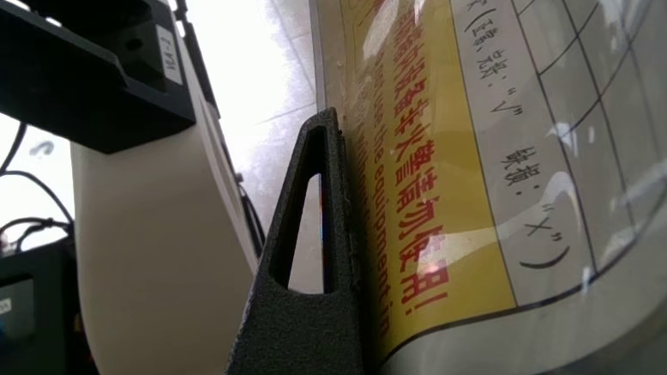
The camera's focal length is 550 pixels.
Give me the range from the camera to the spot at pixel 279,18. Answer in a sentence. I'd estimate 76.0 in.
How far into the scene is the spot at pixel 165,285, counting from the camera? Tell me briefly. About 11.7 in from the camera.
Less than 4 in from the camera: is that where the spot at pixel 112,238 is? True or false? false
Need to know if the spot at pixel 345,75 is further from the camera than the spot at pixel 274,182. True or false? false
